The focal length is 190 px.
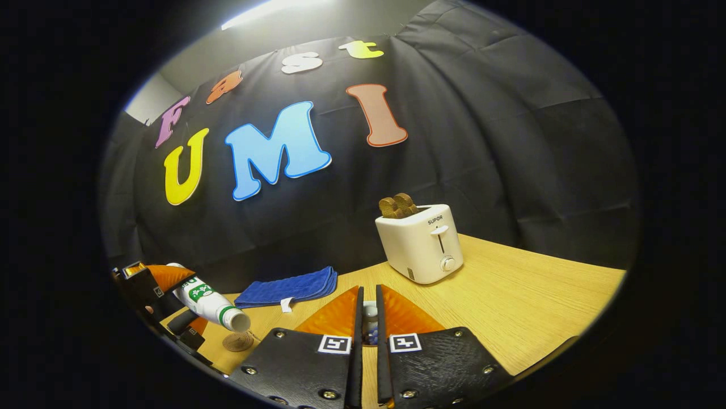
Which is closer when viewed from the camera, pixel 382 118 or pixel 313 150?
pixel 313 150

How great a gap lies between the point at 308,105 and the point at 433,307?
0.749m

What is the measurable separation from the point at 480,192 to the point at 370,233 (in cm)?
42.4

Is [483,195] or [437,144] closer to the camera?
[483,195]

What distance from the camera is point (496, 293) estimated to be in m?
0.194

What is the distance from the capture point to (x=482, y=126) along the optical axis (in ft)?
1.617

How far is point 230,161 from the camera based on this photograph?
0.480 meters

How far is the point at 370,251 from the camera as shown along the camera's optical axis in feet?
1.854

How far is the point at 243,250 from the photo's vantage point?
1.624ft

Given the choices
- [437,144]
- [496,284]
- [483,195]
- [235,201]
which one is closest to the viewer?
[496,284]

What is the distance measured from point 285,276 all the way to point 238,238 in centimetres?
21.6

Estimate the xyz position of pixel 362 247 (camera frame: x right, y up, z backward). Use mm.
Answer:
(-6, -136, -561)

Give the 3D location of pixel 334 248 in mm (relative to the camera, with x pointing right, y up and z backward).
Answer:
(-93, -138, -548)

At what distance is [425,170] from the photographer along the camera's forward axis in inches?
23.41

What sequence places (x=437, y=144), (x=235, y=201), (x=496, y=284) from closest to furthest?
(x=496, y=284)
(x=235, y=201)
(x=437, y=144)

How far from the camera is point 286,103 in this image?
52.6 cm

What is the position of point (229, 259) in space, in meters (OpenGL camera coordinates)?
(-0.478, -0.202, -0.487)

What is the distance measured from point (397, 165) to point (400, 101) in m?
0.324

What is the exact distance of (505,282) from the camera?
0.208m

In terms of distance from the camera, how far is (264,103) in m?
0.510

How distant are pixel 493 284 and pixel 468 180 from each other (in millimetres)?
456

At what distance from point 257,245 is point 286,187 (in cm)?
23.5

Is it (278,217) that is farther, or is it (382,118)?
(382,118)
